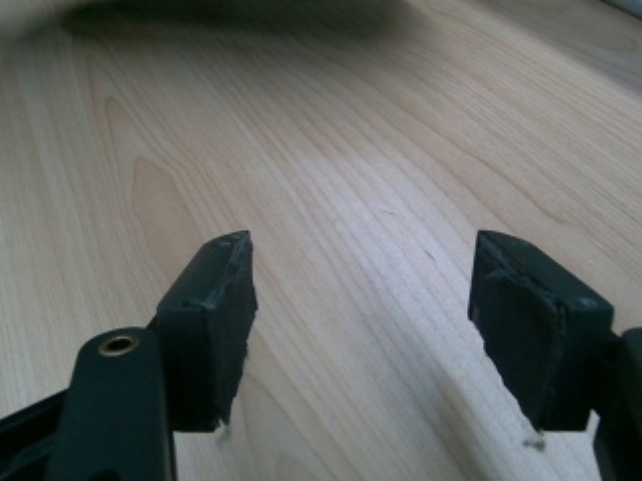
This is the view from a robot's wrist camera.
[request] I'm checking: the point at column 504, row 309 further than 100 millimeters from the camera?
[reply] no
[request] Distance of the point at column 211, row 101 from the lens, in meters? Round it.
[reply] roughly 0.23 meters
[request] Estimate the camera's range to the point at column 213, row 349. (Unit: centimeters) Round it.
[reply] roughly 7 centimeters
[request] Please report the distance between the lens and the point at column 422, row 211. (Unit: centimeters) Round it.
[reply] roughly 17 centimeters
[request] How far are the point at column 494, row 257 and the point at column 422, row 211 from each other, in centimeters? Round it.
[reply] roughly 9 centimeters
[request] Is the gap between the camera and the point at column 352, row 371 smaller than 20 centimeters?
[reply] yes
